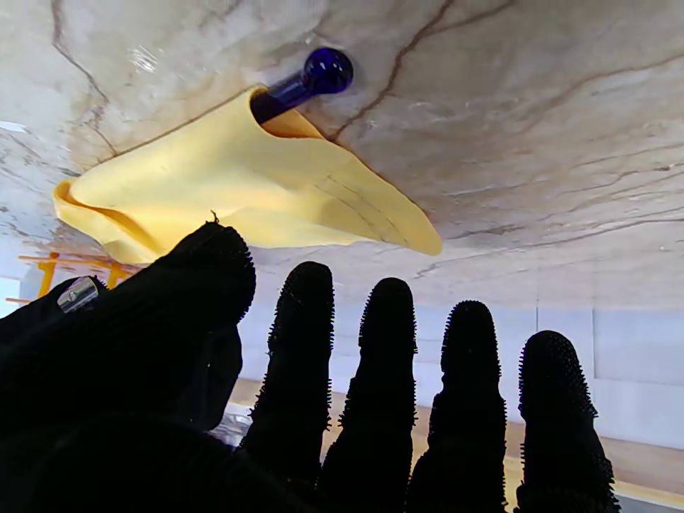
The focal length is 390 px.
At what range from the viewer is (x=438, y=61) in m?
0.082

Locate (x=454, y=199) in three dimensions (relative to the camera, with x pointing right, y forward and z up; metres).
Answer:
(0.043, 0.148, 0.022)

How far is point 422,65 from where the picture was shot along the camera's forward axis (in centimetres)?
8.3

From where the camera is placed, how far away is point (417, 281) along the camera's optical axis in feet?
1.071

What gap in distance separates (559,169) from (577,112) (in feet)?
0.097

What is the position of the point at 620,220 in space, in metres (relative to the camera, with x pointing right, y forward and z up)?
(0.110, 0.147, 0.014)

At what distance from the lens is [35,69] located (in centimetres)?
10.5

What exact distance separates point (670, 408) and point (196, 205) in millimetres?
379

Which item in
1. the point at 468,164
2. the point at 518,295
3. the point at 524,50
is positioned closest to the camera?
the point at 524,50

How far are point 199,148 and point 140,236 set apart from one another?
3.48 inches

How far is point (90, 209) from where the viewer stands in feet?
0.595

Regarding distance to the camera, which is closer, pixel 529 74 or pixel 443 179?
pixel 529 74

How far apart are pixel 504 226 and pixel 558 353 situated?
0.237 ft

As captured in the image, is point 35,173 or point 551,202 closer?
point 551,202

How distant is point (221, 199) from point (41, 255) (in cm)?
38.0

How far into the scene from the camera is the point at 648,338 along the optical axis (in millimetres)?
319

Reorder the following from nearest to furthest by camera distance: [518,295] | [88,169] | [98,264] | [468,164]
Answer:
[468,164], [88,169], [518,295], [98,264]

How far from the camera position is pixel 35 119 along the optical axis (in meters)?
0.131

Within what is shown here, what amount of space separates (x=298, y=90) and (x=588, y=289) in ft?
0.857

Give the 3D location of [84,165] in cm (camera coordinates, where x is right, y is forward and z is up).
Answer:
(-10.4, 16.4, 3.6)

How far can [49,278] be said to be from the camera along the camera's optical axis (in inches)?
16.62

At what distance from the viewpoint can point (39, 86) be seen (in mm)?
112

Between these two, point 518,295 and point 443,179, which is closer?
point 443,179
